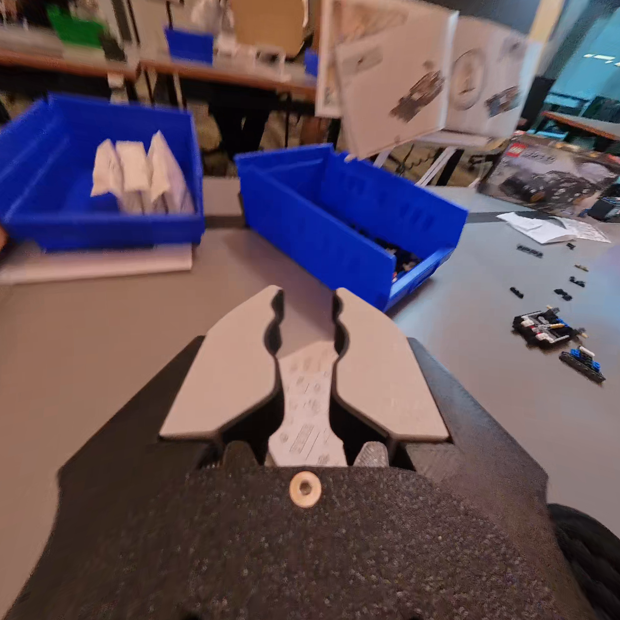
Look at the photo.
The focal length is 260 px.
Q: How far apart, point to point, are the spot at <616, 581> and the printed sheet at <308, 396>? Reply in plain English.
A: Looks like 25 cm.
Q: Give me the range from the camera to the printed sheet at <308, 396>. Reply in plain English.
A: Around 26 cm.
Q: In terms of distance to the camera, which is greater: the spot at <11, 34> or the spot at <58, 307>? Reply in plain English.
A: I think the spot at <11, 34>.
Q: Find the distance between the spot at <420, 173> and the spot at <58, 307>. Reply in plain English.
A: Around 349 cm, point to point.
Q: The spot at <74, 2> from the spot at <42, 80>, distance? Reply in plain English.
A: About 66 cm, straight-line.
